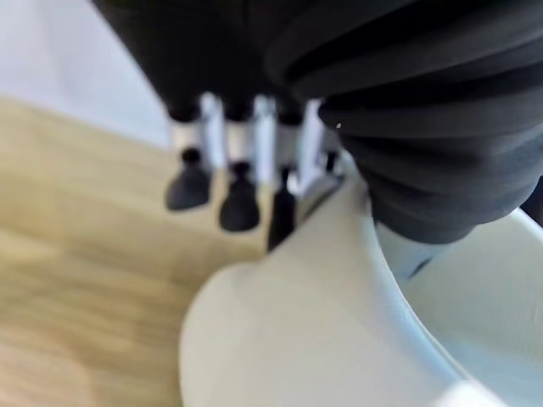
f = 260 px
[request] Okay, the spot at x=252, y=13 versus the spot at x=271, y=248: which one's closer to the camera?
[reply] The spot at x=252, y=13, I think.
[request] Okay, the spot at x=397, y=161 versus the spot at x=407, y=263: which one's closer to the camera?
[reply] The spot at x=397, y=161, I think.
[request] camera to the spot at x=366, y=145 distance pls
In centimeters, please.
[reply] About 7.1 centimeters.
